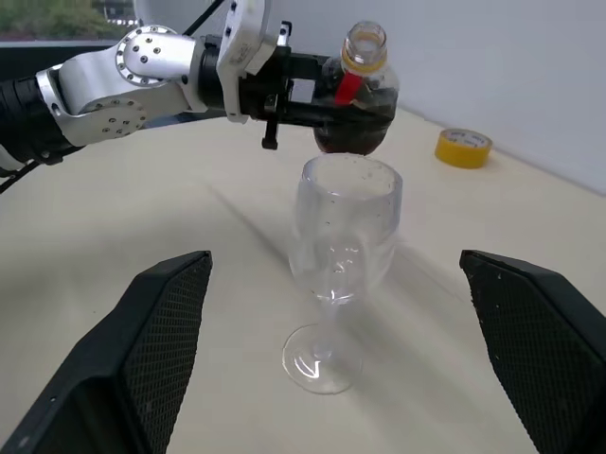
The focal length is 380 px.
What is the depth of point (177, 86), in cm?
29.4
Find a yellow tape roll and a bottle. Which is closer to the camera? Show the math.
Yellow tape roll: at (464, 148), depth ≈ 60.3 cm
Bottle: at (358, 78), depth ≈ 27.1 cm
Compare the depths: 27.1 < 60.3
Closer: bottle
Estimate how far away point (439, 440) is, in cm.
26.3
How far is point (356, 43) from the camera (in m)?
0.26
